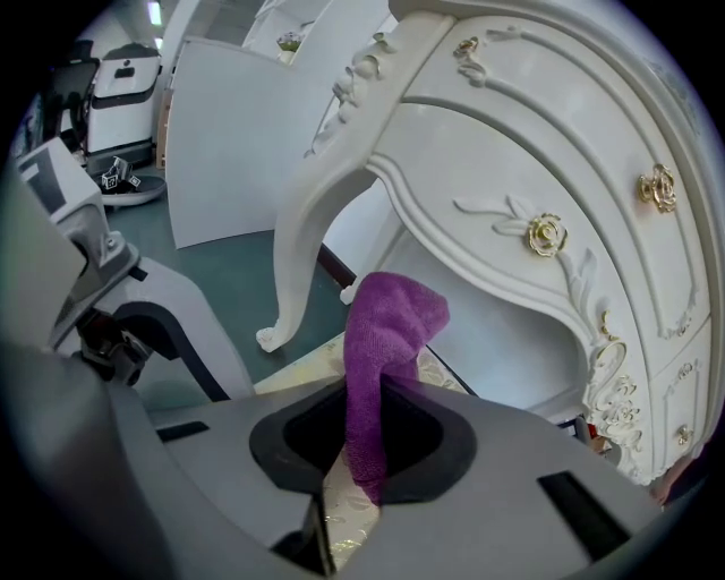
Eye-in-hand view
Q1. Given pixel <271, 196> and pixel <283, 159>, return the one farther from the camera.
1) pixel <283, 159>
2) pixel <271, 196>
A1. 2) pixel <271, 196>

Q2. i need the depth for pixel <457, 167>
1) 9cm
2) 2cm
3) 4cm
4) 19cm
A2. 1) 9cm

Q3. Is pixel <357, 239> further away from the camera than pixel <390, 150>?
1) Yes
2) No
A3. 1) Yes

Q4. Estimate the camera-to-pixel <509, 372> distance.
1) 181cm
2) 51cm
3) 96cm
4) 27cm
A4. 2) 51cm

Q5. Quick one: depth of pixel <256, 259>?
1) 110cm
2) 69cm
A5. 2) 69cm

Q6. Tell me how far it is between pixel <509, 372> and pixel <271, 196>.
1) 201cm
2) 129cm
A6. 2) 129cm

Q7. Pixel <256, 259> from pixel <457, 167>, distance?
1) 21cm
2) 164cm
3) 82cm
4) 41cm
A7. 3) 82cm

